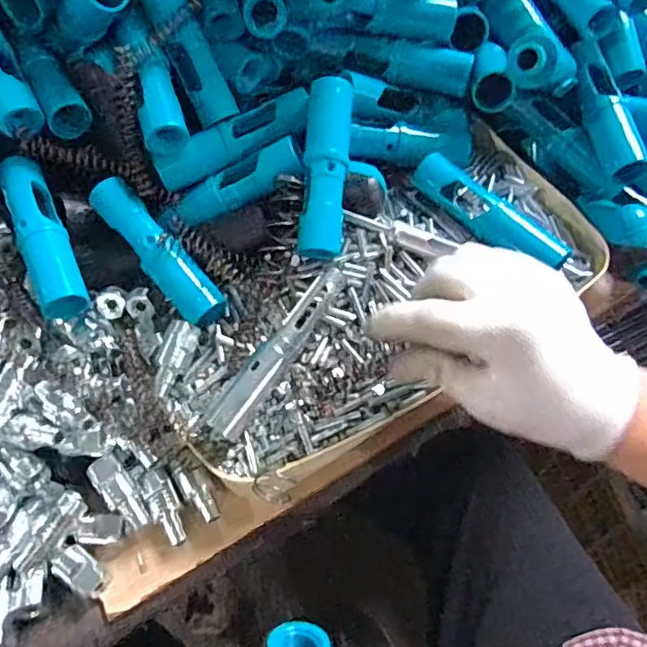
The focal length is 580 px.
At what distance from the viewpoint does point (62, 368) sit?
38.5cm

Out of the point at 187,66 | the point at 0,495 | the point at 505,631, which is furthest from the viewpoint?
the point at 505,631

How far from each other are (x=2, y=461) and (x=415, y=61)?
1.328ft

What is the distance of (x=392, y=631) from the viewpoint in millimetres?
913

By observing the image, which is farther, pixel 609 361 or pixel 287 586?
pixel 287 586

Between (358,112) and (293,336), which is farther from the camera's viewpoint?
(358,112)

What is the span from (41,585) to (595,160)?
48.8 centimetres

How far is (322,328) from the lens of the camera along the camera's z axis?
15.69 inches

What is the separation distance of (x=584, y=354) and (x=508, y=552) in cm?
30.0

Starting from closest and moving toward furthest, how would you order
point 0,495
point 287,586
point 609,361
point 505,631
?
point 609,361
point 0,495
point 505,631
point 287,586

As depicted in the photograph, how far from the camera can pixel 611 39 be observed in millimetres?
458

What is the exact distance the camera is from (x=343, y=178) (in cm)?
39.0

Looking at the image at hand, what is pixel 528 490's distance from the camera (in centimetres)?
56.8

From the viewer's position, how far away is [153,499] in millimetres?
383

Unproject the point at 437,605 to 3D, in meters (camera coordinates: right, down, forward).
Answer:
(0.110, 0.274, 0.559)

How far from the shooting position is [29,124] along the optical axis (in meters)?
0.400

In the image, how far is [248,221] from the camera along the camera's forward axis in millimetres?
409

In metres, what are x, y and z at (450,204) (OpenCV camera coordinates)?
(0.091, -0.086, 0.415)

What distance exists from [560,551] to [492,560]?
0.228 feet

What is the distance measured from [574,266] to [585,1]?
0.209 metres

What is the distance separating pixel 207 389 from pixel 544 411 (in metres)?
0.209

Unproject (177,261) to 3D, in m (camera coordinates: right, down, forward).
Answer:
(-0.100, -0.042, 0.395)

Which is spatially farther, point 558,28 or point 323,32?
point 558,28
